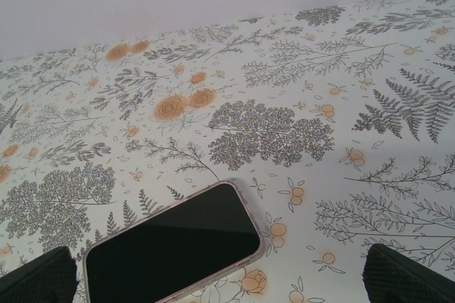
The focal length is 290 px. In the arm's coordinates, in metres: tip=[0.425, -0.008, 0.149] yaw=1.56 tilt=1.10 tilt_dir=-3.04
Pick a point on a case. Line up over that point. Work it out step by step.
Case: at (208, 280)
Going straight down, the gripper lands: below the image
Offset right in the image ≈ -0.043 m
Offset up in the image ≈ 0.031 m
Image right, in the arm's axes = (cos(yaw), sin(yaw)) = (cos(1.56), sin(1.56)) = (0.011, 1.000)
Image up, in the arm's axes = (-sin(yaw), cos(yaw)) = (-1.000, 0.011)
Move = offset right × image right + offset up × image up = -0.043 × (0.011, 1.000) + 0.031 × (-1.000, 0.011) = (-0.031, -0.043) m
Goal = tip + move = (0.425, -0.008) + (-0.031, -0.043) = (0.394, -0.051) m
Length of the move = √((-0.031)² + (-0.043)²) = 0.053 m
Already lined up (within 0.02 m)? 0.053 ≥ 0.02, so no
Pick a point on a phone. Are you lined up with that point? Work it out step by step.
Phone: at (188, 245)
Going straight down, the gripper lands: below the image
Offset right in the image ≈ -0.061 m
Offset up in the image ≈ 0.058 m
Image right, in the arm's axes = (cos(yaw), sin(yaw)) = (cos(1.56), sin(1.56)) = (0.011, 1.000)
Image up, in the arm's axes = (-sin(yaw), cos(yaw)) = (-1.000, 0.011)
Move = offset right × image right + offset up × image up = -0.061 × (0.011, 1.000) + 0.058 × (-1.000, 0.011) = (-0.059, -0.060) m
Goal = tip + move = (0.425, -0.008) + (-0.059, -0.060) = (0.366, -0.068) m
Length of the move = √((-0.059)² + (-0.060)²) = 0.084 m
Lined up (within 0.02 m)? 0.084 ≥ 0.02, so no
